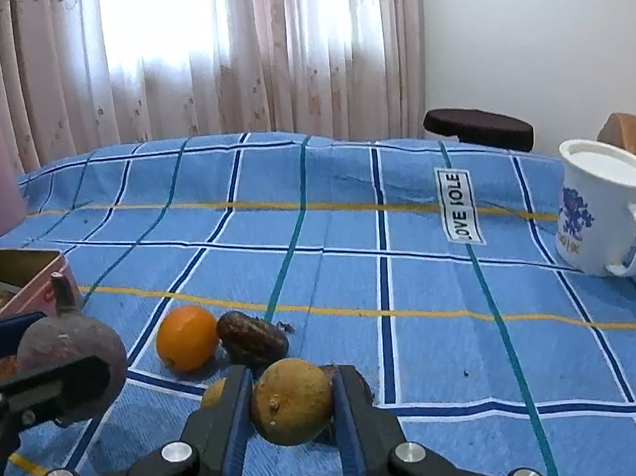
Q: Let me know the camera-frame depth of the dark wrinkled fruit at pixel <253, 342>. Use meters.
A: 0.206
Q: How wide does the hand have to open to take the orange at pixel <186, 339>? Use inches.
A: 1.5
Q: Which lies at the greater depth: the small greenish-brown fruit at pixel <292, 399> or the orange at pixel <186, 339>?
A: orange
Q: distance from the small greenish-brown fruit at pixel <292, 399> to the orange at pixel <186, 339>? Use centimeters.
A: 11.4
